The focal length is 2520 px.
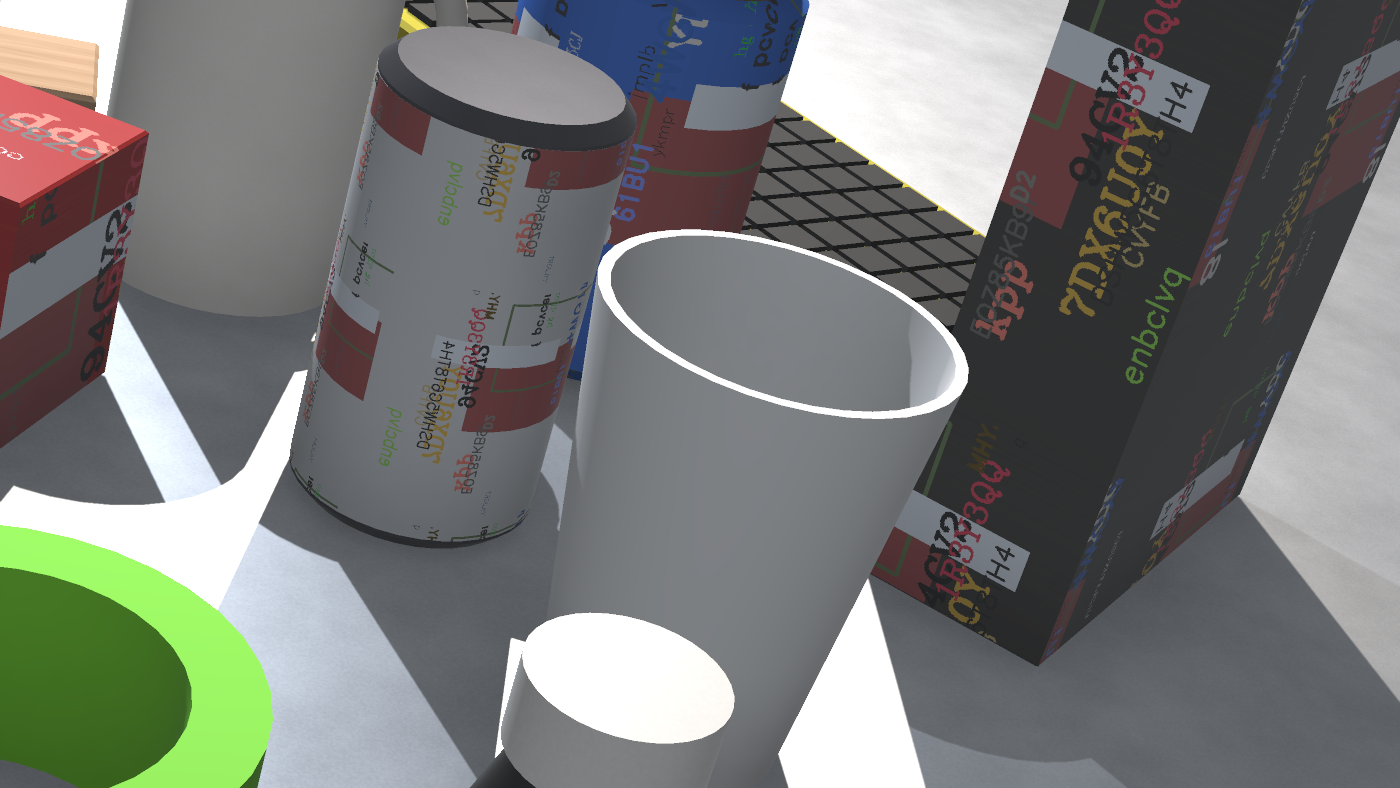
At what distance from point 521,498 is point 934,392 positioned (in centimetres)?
13.5

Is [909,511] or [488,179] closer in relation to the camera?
[488,179]

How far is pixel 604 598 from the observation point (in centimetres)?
56.8

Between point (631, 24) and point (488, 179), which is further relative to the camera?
point (631, 24)

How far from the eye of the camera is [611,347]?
54.6 centimetres

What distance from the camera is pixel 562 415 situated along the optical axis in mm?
740

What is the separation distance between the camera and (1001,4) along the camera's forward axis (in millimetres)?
1241

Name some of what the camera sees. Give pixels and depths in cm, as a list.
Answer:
- can (458, 284): 61.6 cm

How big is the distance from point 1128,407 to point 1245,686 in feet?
0.347

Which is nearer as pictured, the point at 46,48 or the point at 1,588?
the point at 1,588

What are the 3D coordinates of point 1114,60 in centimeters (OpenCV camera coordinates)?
(10.3, -8.3, 62.8)

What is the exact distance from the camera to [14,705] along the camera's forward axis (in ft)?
1.737

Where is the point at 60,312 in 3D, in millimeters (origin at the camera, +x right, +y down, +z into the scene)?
(-164, -21, 646)

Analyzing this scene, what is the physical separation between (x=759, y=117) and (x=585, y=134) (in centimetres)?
13.7

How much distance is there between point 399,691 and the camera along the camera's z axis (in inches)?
23.49

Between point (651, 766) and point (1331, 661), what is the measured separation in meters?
0.444

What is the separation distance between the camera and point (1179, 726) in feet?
2.228

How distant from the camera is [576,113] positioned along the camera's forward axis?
614mm
